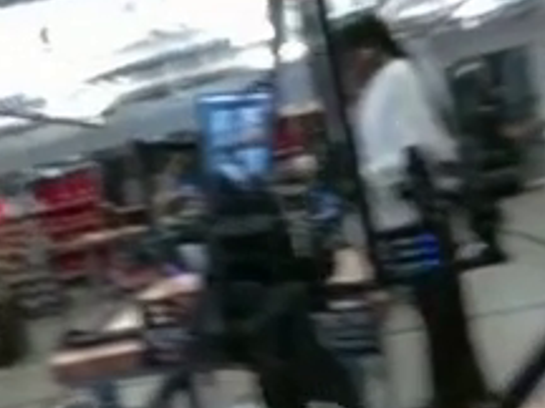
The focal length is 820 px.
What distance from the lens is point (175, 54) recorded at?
543.1 centimetres

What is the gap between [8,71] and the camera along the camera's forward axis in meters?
5.345

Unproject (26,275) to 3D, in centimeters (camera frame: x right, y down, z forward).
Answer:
(-165.1, 47.3, 531.0)

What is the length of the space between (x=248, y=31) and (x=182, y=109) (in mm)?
644

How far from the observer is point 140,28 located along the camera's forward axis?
5405 millimetres

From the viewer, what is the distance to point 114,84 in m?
5.411

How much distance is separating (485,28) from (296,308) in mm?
4974

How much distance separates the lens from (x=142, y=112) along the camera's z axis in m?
5.441

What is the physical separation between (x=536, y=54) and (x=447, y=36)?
0.529 metres

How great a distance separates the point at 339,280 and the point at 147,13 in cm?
500.0

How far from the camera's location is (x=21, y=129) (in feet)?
17.552

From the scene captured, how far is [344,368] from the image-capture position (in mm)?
787

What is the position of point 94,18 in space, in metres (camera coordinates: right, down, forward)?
(-1.171, -1.206, 5.384)

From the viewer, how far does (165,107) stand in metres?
5.452

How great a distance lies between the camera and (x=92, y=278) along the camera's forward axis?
5.369 metres

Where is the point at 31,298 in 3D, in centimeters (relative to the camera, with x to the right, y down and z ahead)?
(-162.2, 62.7, 531.6)
